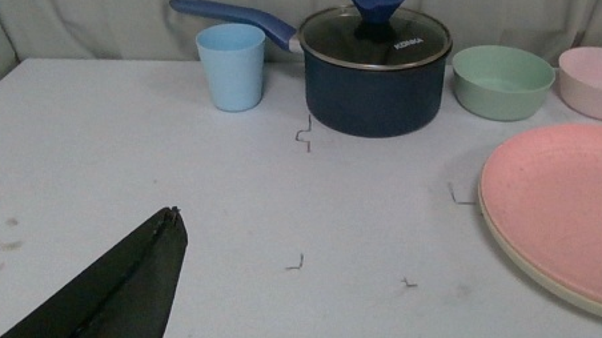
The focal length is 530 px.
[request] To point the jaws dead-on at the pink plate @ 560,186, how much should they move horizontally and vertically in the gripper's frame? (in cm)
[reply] 19.5 cm to the right; 24.7 cm down
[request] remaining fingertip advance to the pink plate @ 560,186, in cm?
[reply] 31.0 cm
